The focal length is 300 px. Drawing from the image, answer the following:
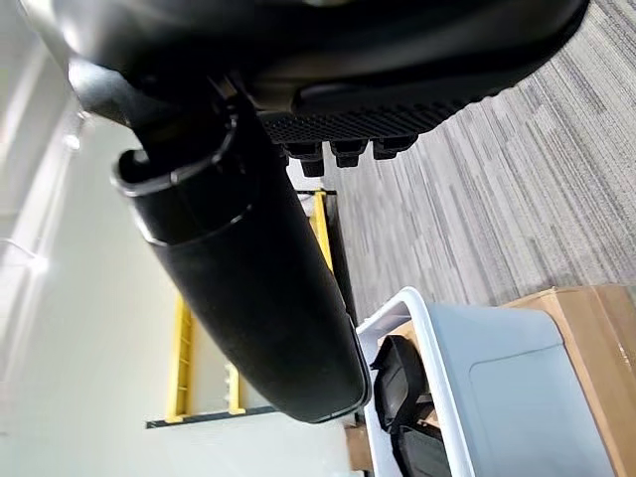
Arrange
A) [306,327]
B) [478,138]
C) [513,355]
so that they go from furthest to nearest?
[478,138]
[513,355]
[306,327]

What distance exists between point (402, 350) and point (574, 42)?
807mm

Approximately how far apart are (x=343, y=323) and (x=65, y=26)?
0.235 ft

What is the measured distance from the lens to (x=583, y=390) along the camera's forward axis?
47.8 cm

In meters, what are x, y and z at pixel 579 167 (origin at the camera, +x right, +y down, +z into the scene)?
(0.616, -0.188, 0.691)

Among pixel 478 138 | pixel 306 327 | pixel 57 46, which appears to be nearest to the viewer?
pixel 57 46

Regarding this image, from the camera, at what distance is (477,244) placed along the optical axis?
1.039 m

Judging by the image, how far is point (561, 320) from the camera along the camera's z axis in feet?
1.768

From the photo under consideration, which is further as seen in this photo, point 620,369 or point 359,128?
point 620,369

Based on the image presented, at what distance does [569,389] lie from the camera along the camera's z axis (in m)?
0.474

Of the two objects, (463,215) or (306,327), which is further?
(463,215)

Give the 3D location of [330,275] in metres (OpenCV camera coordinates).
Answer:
(0.004, 0.007, 0.071)

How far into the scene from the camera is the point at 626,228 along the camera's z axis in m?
0.605

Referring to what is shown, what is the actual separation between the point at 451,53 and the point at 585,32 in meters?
0.959

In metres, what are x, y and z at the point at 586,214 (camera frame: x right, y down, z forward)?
(0.624, -0.078, 0.682)

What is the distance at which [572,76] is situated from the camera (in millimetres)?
692

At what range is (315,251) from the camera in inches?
2.60

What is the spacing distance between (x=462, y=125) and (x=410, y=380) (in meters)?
0.941

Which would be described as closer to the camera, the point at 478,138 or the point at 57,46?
the point at 57,46

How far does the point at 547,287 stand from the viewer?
791 millimetres

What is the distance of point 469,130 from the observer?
3.436ft

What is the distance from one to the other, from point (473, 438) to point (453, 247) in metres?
0.881

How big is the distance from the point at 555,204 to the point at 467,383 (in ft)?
1.942
